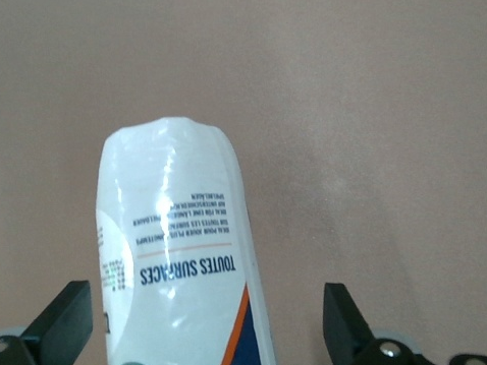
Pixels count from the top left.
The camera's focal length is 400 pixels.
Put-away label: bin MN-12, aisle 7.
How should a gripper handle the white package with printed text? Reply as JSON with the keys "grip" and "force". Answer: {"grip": "by its opposite sides", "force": "gentle"}
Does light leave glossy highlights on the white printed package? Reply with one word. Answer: Yes
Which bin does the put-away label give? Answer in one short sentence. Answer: The label gives bin MN-12.
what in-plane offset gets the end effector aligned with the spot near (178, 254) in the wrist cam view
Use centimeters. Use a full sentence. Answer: Getting the TCP in line with the spot near (178, 254) takes 1.0 cm left and 2.6 cm up.
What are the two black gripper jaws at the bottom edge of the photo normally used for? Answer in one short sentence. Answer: They are used to grip and hold objects.
